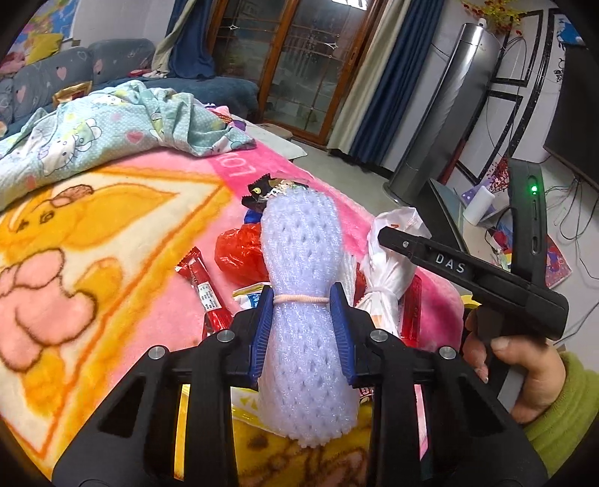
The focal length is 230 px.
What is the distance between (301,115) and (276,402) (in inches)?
100.25

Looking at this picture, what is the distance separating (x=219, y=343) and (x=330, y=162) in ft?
6.837

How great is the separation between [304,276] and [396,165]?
225.9 centimetres

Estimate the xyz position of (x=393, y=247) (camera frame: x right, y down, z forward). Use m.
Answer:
(0.080, 0.008, 0.184)

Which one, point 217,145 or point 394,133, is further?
point 394,133

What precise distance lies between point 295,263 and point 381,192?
193.7 cm

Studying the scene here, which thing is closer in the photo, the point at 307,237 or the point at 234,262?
the point at 307,237

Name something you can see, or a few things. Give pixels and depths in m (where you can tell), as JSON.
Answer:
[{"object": "tall grey appliance", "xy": [441, 112], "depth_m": 1.313}, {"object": "red plastic bag", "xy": [240, 248], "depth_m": 0.173}, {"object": "pink blanket", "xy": [112, 232], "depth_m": 0.191}, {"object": "red snack wrapper", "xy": [204, 288], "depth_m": 0.158}, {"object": "pale lilac foam net sleeve", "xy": [303, 262]}, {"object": "tied white plastic bag", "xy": [389, 258], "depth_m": 0.196}]

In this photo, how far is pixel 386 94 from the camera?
155.2 cm

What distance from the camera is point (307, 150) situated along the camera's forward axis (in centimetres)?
204.2

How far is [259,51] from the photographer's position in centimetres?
180.1

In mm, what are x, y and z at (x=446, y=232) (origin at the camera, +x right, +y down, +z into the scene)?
(661, -26, 889)

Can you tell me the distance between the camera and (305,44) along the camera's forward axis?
1709 millimetres

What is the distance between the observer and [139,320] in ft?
0.476

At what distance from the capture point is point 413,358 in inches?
2.45

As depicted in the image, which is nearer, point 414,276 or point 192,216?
point 414,276

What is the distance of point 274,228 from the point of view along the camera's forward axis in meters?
0.126

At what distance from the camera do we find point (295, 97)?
211.1 centimetres
